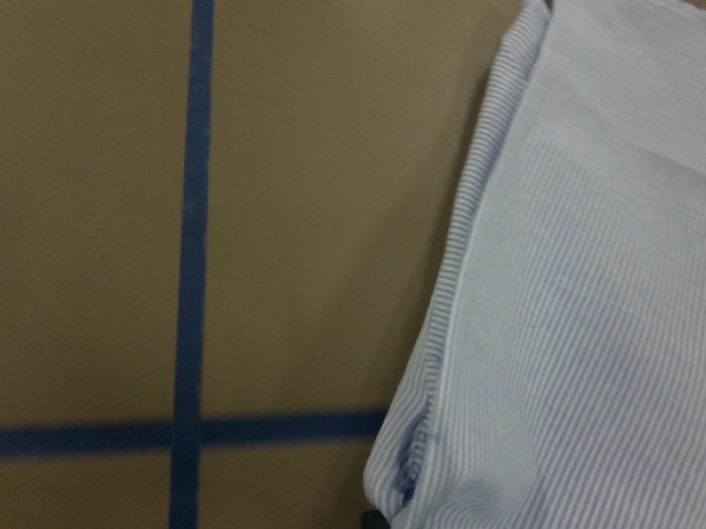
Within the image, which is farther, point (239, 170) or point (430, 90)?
point (430, 90)

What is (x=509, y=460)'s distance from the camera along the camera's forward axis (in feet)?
0.593

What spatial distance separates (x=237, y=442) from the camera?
18.0cm

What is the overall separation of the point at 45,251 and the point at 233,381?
0.288ft

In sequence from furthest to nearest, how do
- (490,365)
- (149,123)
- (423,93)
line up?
(423,93) → (149,123) → (490,365)

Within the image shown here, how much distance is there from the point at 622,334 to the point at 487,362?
0.058 metres

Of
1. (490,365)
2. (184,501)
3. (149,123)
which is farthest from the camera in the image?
(149,123)

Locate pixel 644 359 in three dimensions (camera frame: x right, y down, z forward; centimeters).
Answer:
(11.4, 3.6, 20.1)

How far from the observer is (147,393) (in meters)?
0.181

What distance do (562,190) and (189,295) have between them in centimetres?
16.2

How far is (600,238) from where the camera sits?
218 millimetres

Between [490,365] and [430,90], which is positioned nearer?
[490,365]

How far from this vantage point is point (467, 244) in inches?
8.27

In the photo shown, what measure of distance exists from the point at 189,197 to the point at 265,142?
4.0 cm

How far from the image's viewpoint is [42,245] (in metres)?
0.195

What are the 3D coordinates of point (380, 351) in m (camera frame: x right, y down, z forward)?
(0.010, 0.032, 0.197)

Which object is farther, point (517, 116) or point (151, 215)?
point (517, 116)

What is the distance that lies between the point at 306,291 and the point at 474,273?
0.223 feet

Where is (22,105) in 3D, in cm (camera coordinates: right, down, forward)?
(-13.7, -6.8, 21.2)

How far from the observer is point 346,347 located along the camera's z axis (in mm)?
195

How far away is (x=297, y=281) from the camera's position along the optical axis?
0.658ft

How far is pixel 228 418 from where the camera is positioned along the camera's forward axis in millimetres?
182

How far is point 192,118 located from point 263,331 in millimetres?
98
